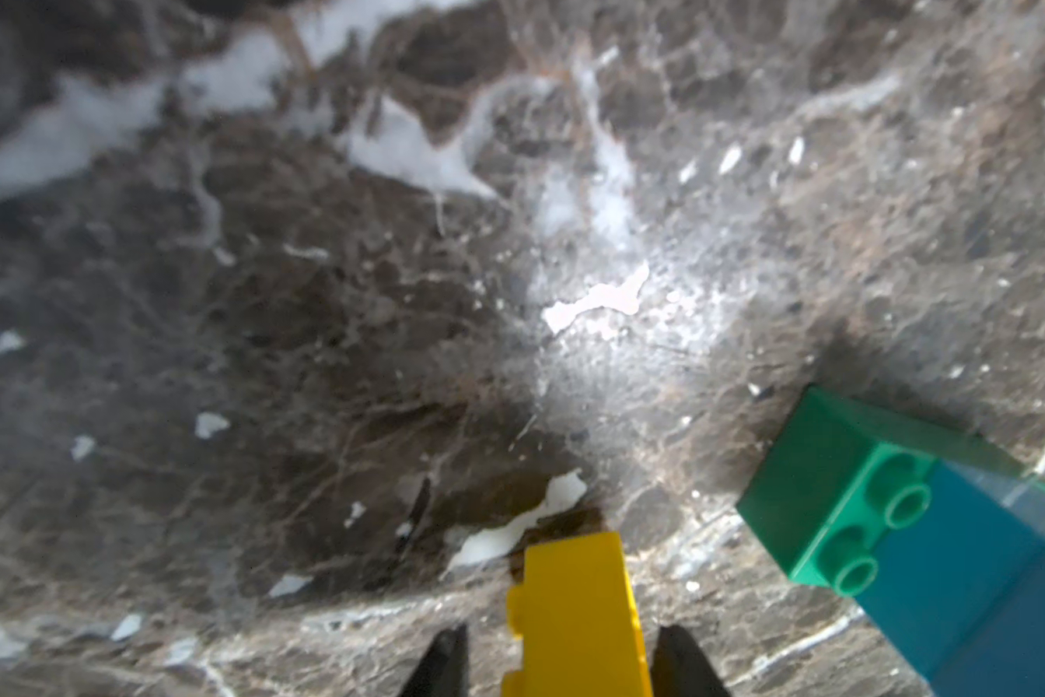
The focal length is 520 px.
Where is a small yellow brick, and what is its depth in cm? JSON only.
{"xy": [585, 677], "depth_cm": 8.1}
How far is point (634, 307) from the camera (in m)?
0.088
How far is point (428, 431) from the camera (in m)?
0.088
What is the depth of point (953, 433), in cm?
12.1
